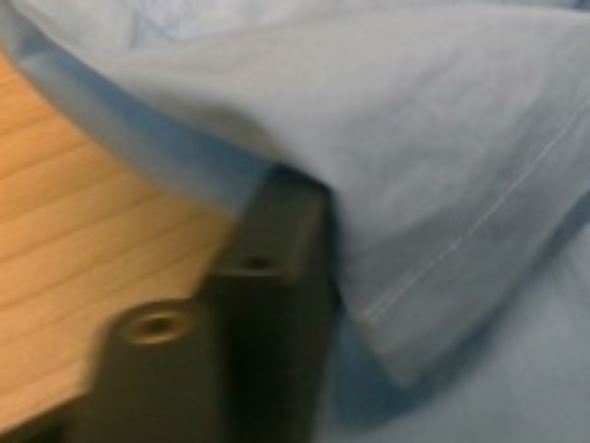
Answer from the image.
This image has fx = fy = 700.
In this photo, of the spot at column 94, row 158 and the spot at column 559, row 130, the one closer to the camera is the spot at column 559, row 130.
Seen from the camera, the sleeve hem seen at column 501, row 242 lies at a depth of 11 cm.
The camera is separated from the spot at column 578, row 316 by 13 cm.
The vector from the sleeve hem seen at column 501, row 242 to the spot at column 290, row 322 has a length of 5 cm.
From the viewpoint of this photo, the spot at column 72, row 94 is 10 cm away.
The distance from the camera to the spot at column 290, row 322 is 7 cm.
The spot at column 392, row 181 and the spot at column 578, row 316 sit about 6 cm from each other.
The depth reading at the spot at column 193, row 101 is 9 cm.
